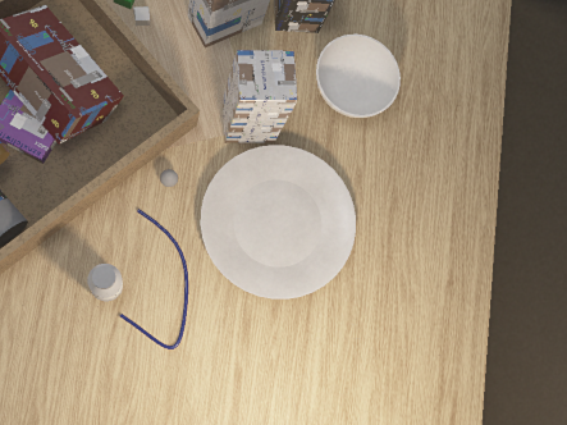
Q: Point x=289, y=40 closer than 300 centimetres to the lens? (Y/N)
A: Y
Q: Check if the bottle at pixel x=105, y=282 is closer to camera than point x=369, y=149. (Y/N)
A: Y
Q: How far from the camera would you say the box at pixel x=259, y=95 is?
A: 112 centimetres
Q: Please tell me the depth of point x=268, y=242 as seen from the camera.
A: 130 centimetres
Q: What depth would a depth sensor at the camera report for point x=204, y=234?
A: 126 centimetres
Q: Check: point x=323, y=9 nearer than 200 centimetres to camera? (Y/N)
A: Y
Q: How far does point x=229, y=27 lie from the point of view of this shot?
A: 131 centimetres
